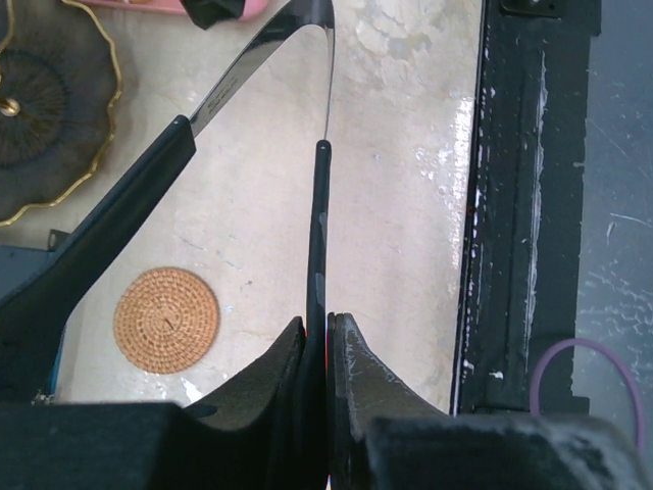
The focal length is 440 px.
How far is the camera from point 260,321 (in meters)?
0.430

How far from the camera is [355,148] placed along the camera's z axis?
17.66 inches

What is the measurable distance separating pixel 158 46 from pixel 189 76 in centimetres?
4.5

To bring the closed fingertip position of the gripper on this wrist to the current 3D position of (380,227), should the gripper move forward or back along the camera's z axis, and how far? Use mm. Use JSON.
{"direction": "forward", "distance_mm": 292}

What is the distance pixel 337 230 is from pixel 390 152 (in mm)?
97

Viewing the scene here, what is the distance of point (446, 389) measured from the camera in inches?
16.66

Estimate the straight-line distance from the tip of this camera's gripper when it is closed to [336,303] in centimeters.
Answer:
28.5

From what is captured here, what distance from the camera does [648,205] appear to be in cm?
43.6

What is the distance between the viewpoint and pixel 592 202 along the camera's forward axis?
436 millimetres

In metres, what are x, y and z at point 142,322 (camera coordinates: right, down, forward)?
(-0.175, 0.074, 0.425)

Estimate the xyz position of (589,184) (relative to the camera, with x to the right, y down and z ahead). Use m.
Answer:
(0.271, -0.063, 0.438)

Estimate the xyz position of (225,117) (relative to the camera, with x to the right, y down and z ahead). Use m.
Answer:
(-0.101, -0.129, 0.451)

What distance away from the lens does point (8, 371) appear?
0.134 metres

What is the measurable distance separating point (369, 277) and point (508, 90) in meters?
0.245

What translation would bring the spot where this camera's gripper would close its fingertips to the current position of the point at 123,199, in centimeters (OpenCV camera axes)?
(-6.9, -4.2, 0.6)

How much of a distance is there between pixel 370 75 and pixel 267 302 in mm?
257

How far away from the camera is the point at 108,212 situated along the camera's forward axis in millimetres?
150

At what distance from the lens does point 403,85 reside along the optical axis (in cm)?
45.6

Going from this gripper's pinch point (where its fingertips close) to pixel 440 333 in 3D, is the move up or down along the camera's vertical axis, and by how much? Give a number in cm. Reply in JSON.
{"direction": "down", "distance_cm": 6.1}

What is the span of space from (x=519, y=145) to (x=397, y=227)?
0.155 meters

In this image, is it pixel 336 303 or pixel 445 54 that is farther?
pixel 445 54

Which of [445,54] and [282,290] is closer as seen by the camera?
[282,290]

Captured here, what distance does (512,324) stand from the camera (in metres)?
0.424

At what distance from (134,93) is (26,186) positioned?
0.443ft
